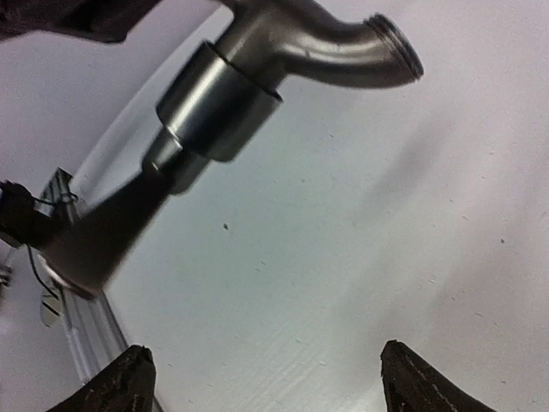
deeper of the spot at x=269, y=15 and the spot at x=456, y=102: the spot at x=456, y=102
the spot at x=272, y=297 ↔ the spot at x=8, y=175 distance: 62.8 cm
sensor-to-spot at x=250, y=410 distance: 21.9 cm
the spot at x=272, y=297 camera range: 25.6 cm
